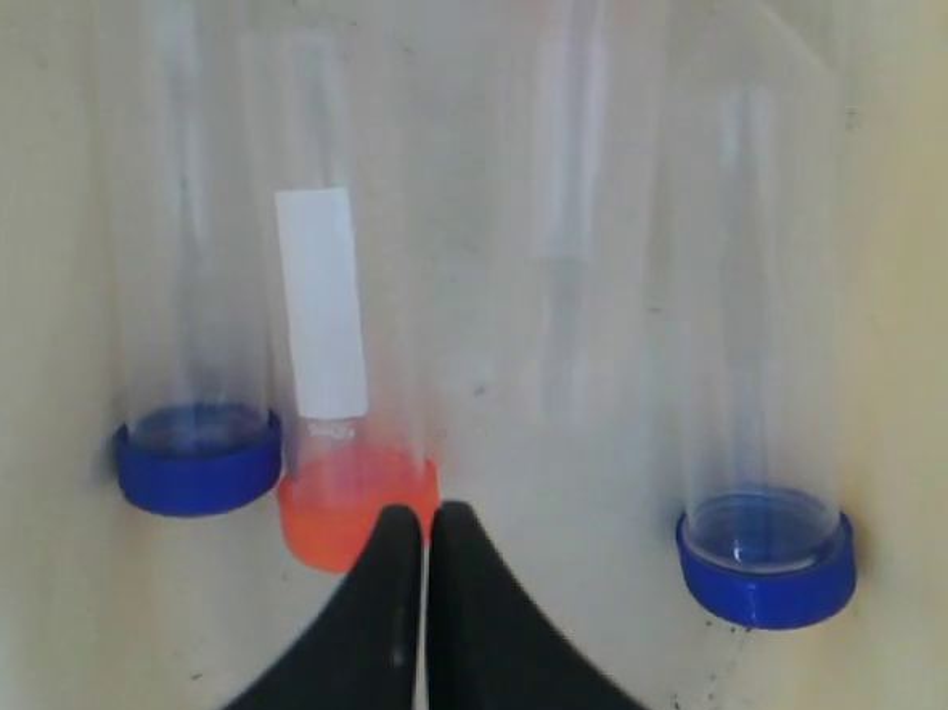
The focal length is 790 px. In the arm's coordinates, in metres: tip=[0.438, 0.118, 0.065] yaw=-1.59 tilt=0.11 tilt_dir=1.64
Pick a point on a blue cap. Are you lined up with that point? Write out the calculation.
Blue cap: pixel (203, 458)
Where the gripper would land: (456, 395)
Error right in the picture: about -0.050 m
Error up in the picture: about -0.006 m
Picture right, in the arm's axes = (cos(yaw), sin(yaw)) = (cos(-1.59), sin(-1.59)) = (-0.019, -1.000)
Picture up, in the arm's axes = (-sin(yaw), cos(yaw)) = (1.000, -0.019)
Move = error right * picture right + error up * picture up = -0.050 * (-0.019, -1.000) + (-0.006) * (1.000, -0.019) = (-0.005, 0.050) m
Target = tip + move = (0.438, 0.118) + (-0.005, 0.050) = (0.433, 0.168) m
Distance to move = sqrt((-0.005)^2 + 0.050^2) = 0.050 m
Lined up (within 0.02 m)? 0.050 >= 0.02, so no
